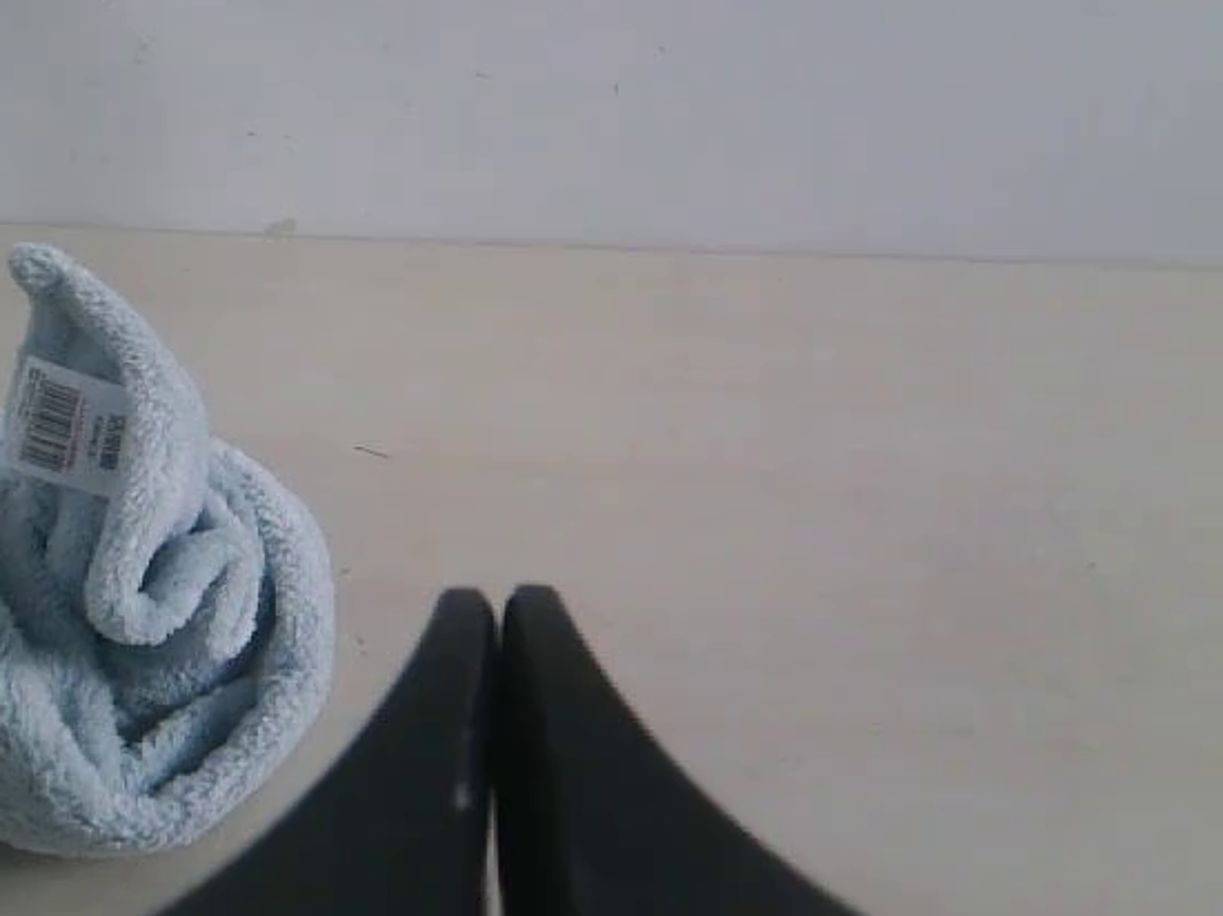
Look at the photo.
### Say someone nudges the towel at column 70, row 599 straight toward the middle of the picture. Would it slide left or right?
right

### In a horizontally flipped print of this photo, which half, right or left, should you tell a friend to check for the small white tag at column 70, row 414?
right

### Which edge of the photo, right or left, is the small white tag at column 70, row 414 farther from?
right

